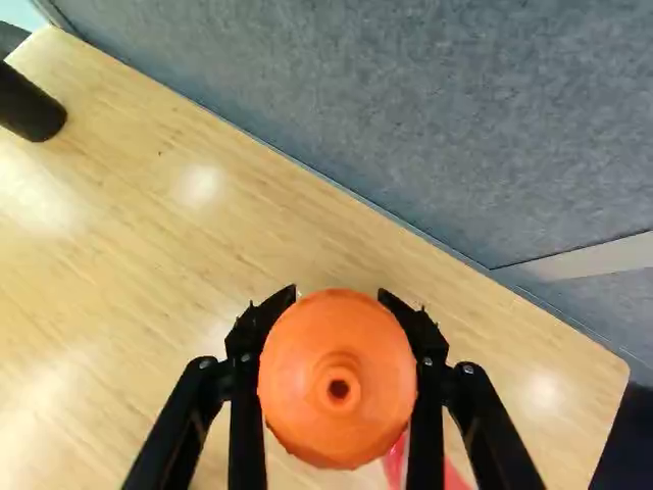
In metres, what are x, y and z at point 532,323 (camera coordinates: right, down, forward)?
(0.247, 0.086, 0.305)

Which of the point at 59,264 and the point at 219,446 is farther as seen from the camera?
the point at 59,264

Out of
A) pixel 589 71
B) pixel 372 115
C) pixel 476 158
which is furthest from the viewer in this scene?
pixel 372 115

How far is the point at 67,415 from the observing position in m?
0.274

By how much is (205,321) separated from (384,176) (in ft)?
0.927

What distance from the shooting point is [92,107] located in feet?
1.180

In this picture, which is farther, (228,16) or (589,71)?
(228,16)

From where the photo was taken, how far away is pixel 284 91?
0.266 m

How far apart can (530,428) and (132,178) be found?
60.0 centimetres

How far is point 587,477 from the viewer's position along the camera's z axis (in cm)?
26.8

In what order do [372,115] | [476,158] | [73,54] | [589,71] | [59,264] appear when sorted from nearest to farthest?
[589,71]
[476,158]
[372,115]
[59,264]
[73,54]

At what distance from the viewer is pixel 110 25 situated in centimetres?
33.3

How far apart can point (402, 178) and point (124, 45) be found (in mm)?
475

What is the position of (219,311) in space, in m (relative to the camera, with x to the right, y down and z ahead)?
(-0.143, 0.070, 0.301)

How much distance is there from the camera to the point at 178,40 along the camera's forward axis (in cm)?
28.6

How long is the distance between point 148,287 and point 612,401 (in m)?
0.594

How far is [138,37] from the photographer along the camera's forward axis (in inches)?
12.84

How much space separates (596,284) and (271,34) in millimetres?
404

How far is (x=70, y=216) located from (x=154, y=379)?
24.9cm

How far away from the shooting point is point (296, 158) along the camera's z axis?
38.5 centimetres

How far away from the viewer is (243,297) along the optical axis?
30.6 centimetres

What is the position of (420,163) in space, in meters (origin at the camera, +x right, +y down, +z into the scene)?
(0.087, -0.093, 0.250)
